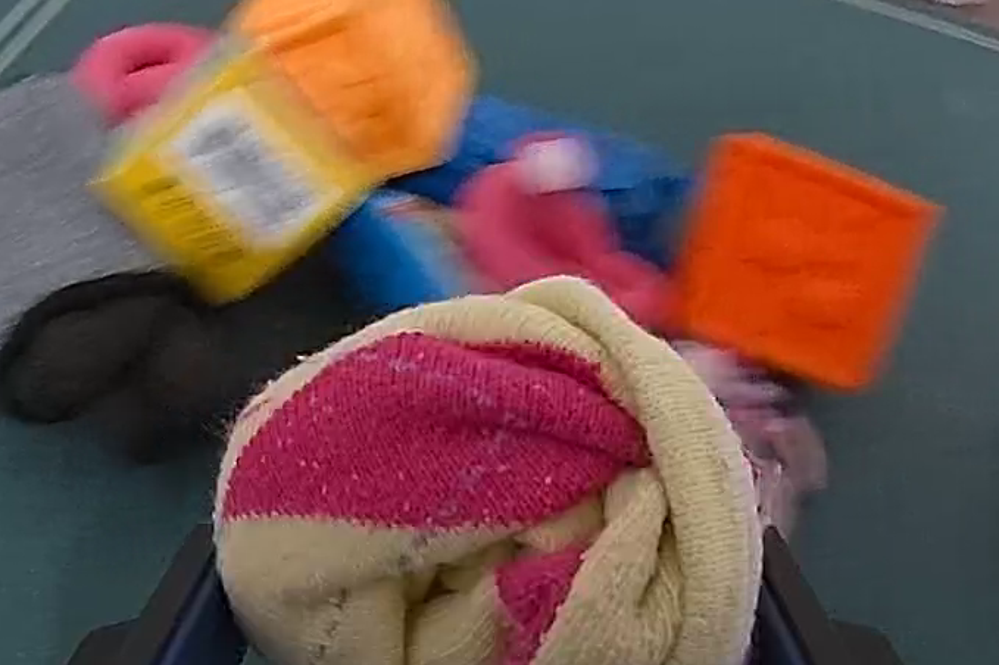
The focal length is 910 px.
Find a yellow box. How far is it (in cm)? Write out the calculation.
Position in the image: (230, 174)
Opposite edges: (160, 101), (299, 257)
Apparent span = √((299 - 160)² + (257 - 101)²) = 209 px
Real span ≈ 4.9 cm
Depth = focal length × real span / apparent span = 910 × 4.9 / 209 = 21.3 cm
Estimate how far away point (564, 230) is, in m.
0.216
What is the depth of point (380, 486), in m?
0.090
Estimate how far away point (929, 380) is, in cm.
26.6
